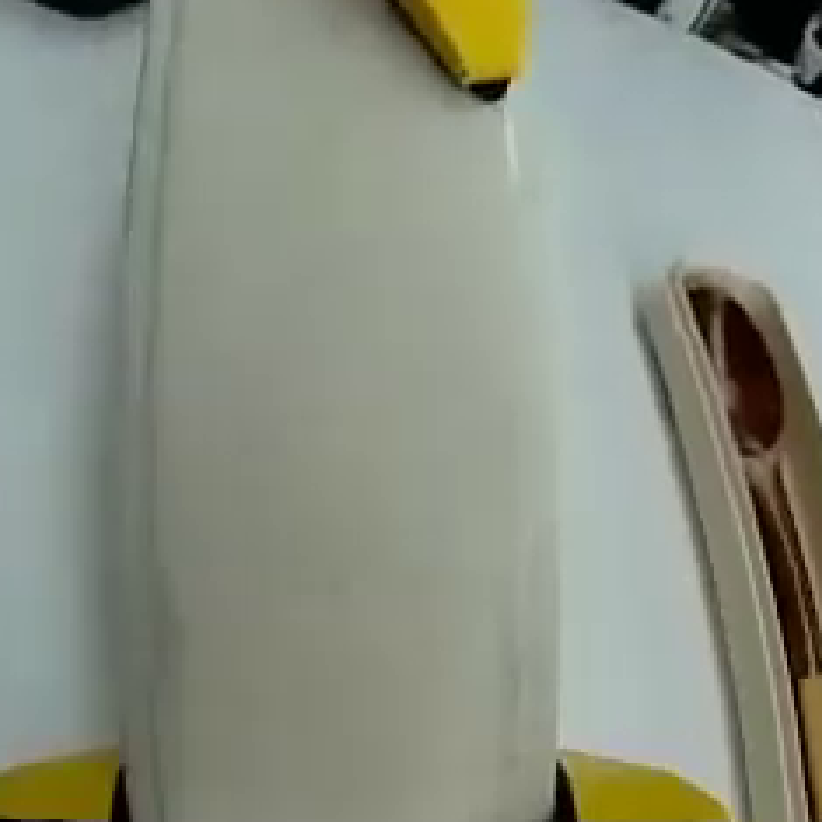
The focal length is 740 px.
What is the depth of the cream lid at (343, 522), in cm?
9.8
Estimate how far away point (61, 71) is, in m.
0.23
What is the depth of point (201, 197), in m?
0.10
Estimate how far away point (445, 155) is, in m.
0.10
